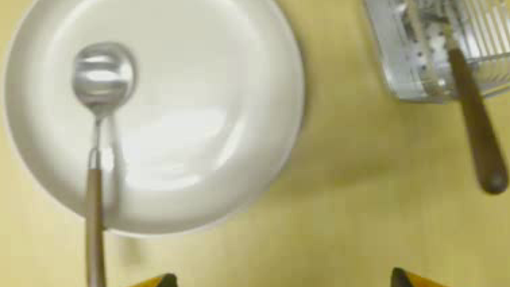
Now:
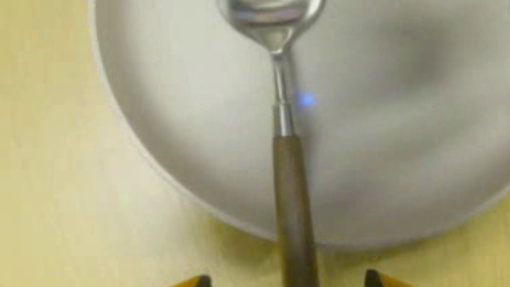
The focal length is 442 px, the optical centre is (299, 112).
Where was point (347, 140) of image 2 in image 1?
[138, 177]
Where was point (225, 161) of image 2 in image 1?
[67, 181]
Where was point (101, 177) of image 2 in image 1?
[9, 181]
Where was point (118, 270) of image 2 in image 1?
[14, 237]
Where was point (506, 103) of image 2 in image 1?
[241, 166]
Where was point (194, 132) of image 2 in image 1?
[53, 163]
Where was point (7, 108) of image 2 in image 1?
out of view
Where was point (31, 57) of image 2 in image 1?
out of view
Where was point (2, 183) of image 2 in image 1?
out of view
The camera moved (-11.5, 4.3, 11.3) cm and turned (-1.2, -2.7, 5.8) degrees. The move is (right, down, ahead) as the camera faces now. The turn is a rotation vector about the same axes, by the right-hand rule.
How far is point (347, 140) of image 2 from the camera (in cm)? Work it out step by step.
Same point in image 1: (138, 177)
Lens distortion: too large to triangulate
Estimated depth ~ 19.0 cm
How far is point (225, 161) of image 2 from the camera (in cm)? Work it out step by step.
Same point in image 1: (67, 181)
Lens distortion: too large to triangulate
Estimated depth ~ 17.5 cm
